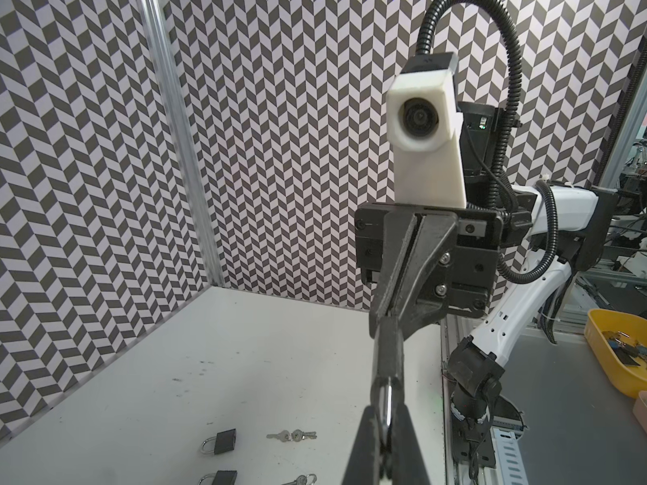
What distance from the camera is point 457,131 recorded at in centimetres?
14.8

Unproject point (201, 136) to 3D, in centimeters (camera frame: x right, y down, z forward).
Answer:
(-30.5, -25.3, 81.8)

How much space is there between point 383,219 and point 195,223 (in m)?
0.822

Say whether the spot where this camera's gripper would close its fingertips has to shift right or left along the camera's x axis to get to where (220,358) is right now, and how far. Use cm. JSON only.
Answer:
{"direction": "left", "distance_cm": 23.8}

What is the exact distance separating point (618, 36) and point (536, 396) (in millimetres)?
667

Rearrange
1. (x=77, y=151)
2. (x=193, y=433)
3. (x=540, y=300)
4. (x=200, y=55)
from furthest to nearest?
1. (x=200, y=55)
2. (x=77, y=151)
3. (x=193, y=433)
4. (x=540, y=300)

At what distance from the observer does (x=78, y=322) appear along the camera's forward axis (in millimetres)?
638

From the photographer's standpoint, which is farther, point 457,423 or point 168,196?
point 168,196

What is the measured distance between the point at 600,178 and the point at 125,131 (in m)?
1.021

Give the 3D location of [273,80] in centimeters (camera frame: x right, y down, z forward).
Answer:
(-10.4, -34.7, 69.8)

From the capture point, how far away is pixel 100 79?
25.67 inches

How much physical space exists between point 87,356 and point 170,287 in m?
0.213

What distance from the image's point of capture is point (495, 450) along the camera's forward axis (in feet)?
1.276

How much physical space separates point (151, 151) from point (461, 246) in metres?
0.783

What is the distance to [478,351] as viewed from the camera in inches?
15.85

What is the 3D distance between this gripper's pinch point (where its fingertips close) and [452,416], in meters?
0.492

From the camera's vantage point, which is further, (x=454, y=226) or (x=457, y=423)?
(x=457, y=423)

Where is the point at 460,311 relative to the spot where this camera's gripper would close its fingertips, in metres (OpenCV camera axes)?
(0.080, -0.013, 0.090)

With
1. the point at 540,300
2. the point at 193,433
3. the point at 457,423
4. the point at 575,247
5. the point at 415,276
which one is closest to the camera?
the point at 415,276

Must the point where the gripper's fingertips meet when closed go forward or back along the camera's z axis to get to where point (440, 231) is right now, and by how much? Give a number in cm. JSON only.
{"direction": "forward", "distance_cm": 5.9}

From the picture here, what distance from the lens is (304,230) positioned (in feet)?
2.671

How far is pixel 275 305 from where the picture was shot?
0.798 m

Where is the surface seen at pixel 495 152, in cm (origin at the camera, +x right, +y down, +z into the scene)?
(12.7, -6.2, 18.5)

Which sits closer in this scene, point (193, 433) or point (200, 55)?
point (193, 433)

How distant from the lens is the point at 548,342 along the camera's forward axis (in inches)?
23.19

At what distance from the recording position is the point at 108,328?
2.258 feet

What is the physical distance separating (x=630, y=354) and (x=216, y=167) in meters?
1.154
